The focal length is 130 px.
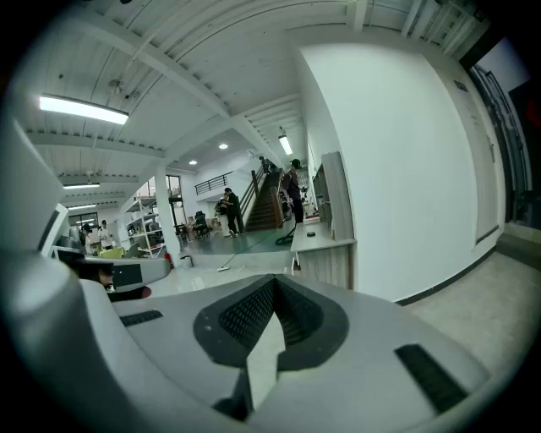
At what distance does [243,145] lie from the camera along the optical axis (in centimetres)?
417.0

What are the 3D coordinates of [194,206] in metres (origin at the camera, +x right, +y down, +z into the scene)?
(-3.640, -0.269, 5.275)

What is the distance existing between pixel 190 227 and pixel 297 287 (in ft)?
19.981

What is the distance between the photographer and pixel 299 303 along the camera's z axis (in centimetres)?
7.4

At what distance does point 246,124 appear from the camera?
87.82 inches

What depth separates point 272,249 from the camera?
2.202m

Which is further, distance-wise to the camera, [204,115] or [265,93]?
[204,115]

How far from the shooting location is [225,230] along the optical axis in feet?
13.187

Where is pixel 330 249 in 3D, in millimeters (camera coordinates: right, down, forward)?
(401, 270, 864)

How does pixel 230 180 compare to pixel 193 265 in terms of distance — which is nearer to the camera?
pixel 193 265

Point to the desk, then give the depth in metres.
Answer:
(322, 242), 0.865 metres

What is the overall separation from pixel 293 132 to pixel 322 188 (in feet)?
9.014

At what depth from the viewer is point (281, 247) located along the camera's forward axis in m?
2.200

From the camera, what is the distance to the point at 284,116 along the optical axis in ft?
7.680

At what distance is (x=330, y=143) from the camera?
91.4 centimetres

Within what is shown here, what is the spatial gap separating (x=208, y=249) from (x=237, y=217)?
59.55 inches

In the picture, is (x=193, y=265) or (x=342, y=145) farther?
(x=193, y=265)

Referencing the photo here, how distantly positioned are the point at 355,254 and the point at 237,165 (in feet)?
16.048
